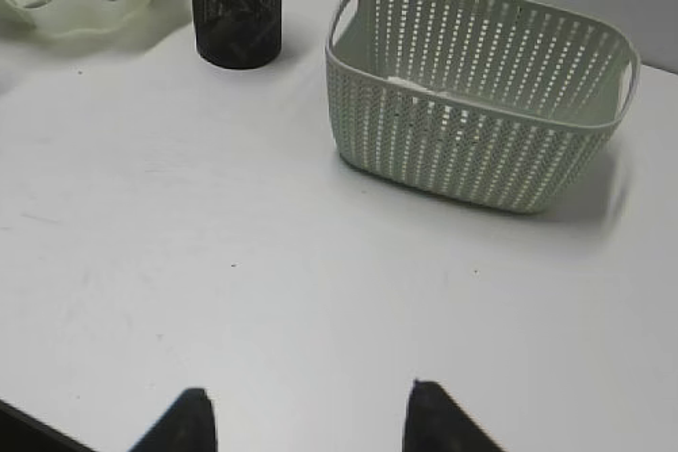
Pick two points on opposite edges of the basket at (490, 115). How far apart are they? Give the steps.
Real size ~ 19.0 cm
Edges: (326, 58), (613, 130)
Apparent size = sqrt((613 - 326)**2 + (130 - 58)**2) = 296 px
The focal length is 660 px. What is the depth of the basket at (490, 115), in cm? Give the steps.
Depth = focal length * real size / apparent size = 660 * 19.0 / 296 = 42.4 cm
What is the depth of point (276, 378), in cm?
39.3
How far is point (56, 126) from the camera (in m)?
0.525
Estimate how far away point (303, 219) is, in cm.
47.7
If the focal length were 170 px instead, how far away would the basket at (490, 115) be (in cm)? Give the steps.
Depth = focal length * real size / apparent size = 170 * 19.0 / 296 = 10.9 cm
